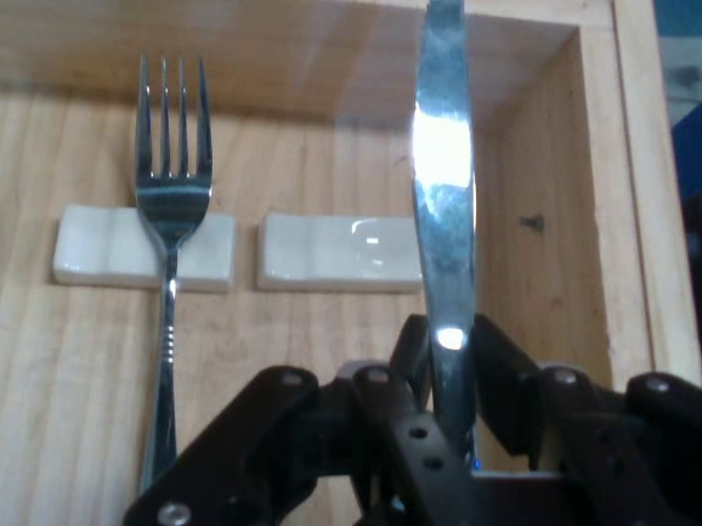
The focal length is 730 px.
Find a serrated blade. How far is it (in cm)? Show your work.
Position in the image: (443, 182)
Edges: (414, 199), (474, 199)
Span in the image = 474 − 414 = 60 px
True span ≈ 1.4 cm
Depth = focal length × true span / span in the image = 730 × 1.4 / 60 = 17.0 cm
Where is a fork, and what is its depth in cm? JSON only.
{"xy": [171, 198], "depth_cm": 31.6}
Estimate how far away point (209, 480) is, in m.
0.108
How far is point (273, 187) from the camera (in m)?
0.351
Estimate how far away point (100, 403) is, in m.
0.306
